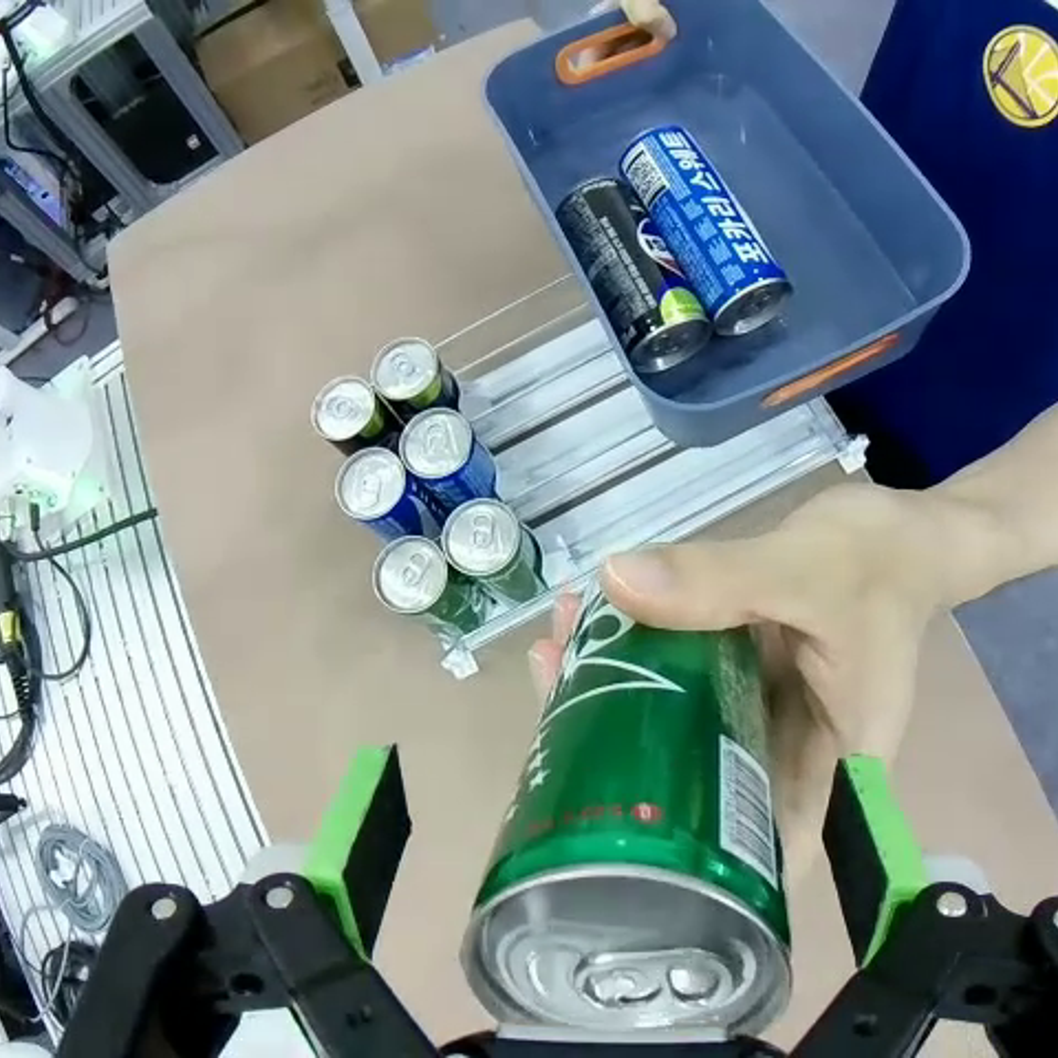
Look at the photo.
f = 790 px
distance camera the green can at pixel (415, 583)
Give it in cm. around 50.8 cm
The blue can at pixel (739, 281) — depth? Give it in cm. around 40.8 cm
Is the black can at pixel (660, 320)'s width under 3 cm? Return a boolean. false
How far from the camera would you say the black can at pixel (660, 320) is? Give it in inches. around 16.3 in
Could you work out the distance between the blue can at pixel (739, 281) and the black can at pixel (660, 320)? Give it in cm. around 4.9 cm
